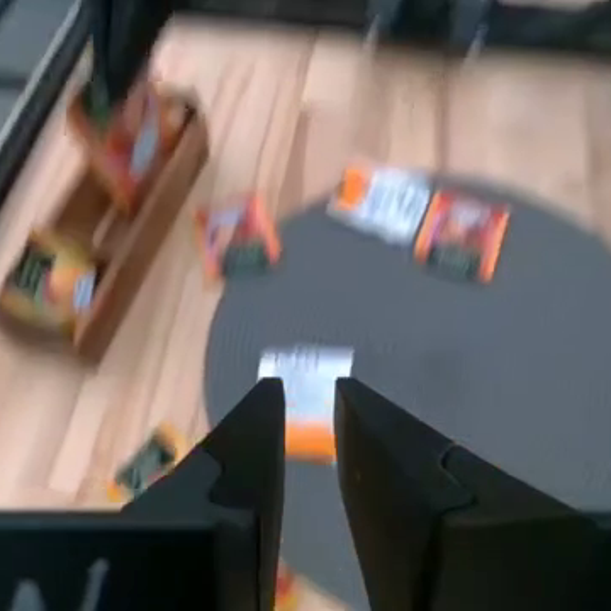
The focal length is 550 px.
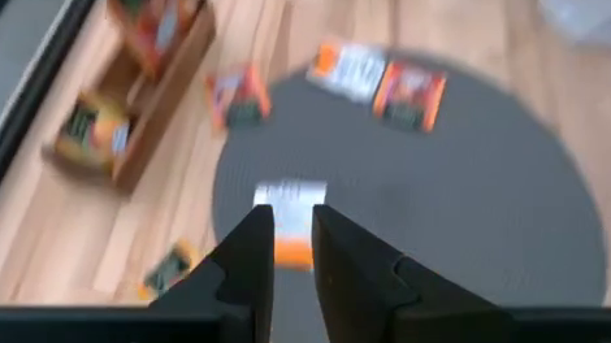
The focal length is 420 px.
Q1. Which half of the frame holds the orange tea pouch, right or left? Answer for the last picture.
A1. right

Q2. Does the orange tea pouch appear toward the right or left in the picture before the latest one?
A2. right

